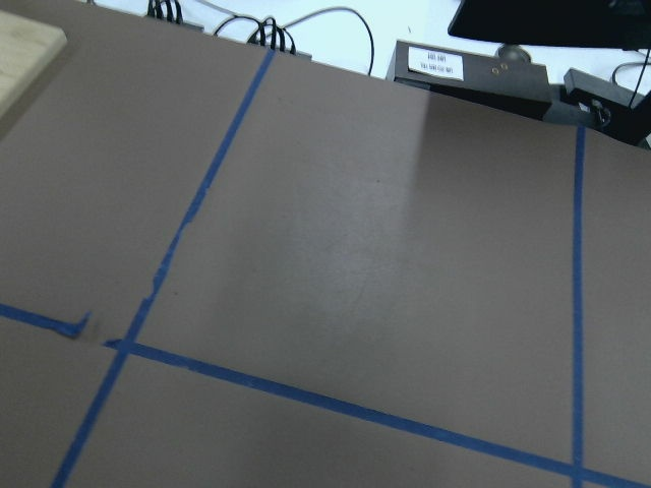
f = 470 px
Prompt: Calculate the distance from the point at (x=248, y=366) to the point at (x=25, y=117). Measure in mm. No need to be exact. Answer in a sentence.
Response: The 3D distance between the point at (x=248, y=366) and the point at (x=25, y=117) comes to 365 mm.

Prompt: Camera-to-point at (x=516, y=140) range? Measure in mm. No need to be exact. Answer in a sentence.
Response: The distance from the camera to the point at (x=516, y=140) is 573 mm.

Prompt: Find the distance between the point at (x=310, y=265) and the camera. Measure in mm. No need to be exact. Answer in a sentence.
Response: The point at (x=310, y=265) has a depth from the camera of 461 mm.

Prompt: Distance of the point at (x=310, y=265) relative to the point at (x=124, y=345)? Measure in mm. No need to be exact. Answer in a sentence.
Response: The 3D distance between the point at (x=124, y=345) and the point at (x=310, y=265) comes to 180 mm.

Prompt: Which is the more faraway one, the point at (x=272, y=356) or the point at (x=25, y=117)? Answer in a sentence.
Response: Looking at the point at (x=272, y=356) and the point at (x=25, y=117), the one further back is the point at (x=25, y=117).

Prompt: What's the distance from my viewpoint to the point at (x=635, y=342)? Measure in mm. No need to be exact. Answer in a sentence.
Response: The distance from the camera to the point at (x=635, y=342) is 463 mm.

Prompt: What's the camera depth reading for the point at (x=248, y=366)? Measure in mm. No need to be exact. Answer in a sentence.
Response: The distance between the camera and the point at (x=248, y=366) comes out to 409 mm.

